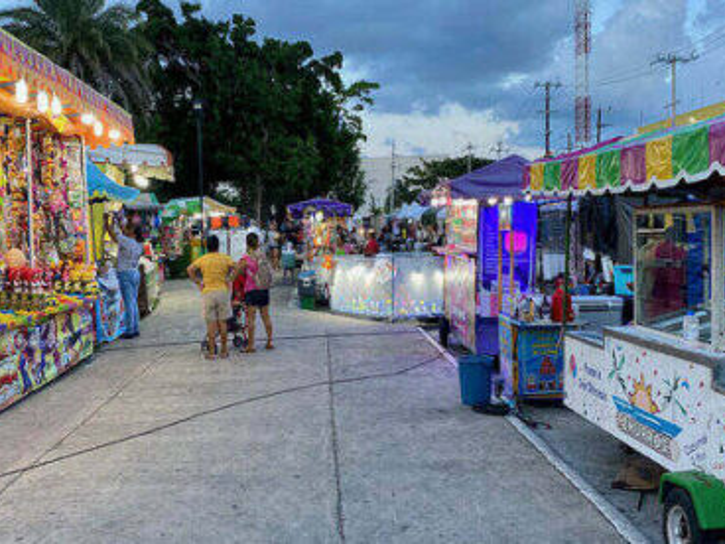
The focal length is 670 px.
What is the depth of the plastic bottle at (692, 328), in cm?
438.3
